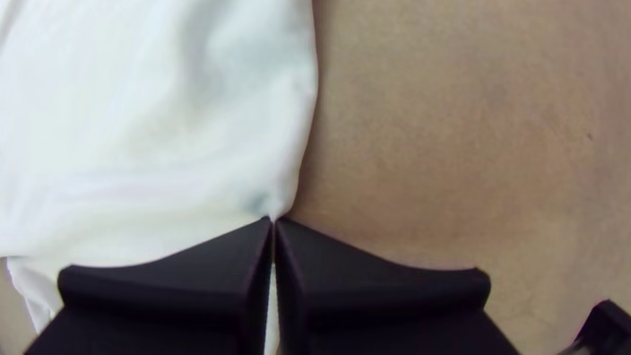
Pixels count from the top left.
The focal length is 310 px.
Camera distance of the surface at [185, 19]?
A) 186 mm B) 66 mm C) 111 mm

C

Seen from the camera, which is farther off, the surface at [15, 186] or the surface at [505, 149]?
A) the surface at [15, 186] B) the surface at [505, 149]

A

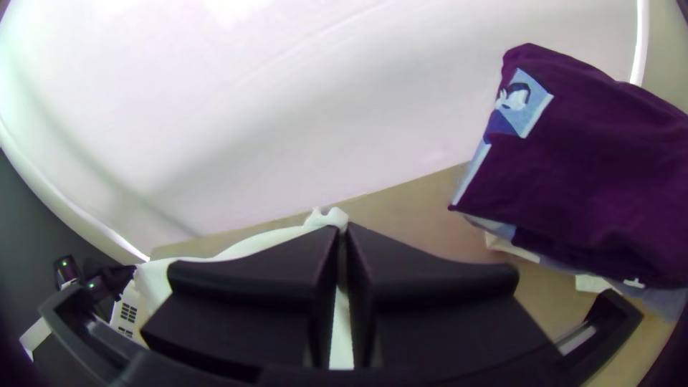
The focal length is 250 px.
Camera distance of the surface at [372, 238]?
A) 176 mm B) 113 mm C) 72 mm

C

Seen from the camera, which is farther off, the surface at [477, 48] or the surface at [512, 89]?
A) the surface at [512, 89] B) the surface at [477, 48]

B

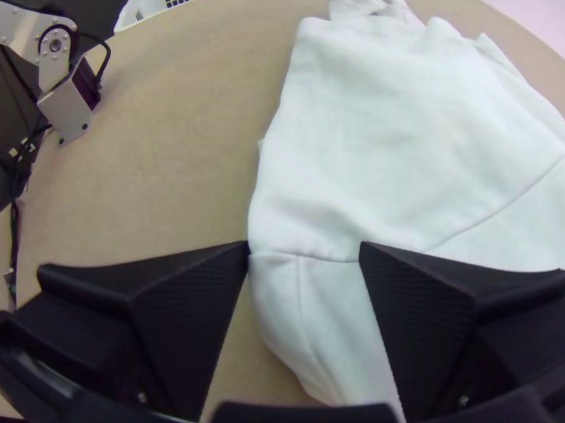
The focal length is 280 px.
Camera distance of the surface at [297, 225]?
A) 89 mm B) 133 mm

B

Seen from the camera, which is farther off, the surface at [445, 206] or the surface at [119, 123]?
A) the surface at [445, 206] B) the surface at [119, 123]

B

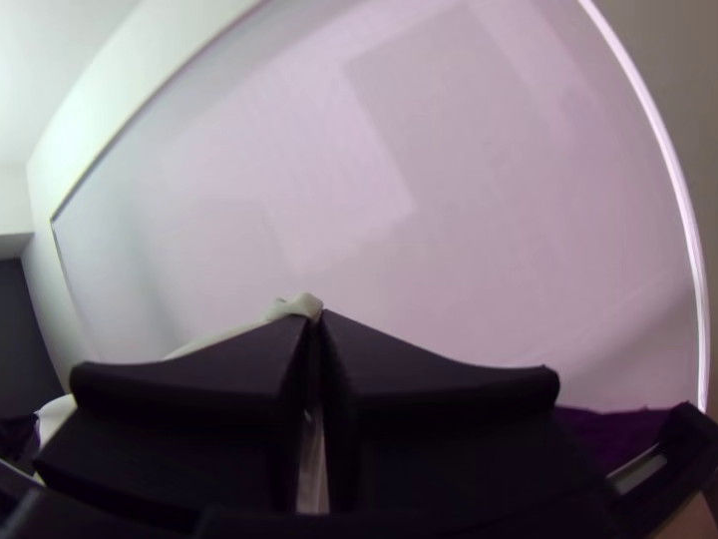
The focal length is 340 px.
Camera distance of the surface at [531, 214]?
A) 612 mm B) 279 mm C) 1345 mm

A

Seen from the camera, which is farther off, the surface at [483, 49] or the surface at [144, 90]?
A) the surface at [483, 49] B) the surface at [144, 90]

B

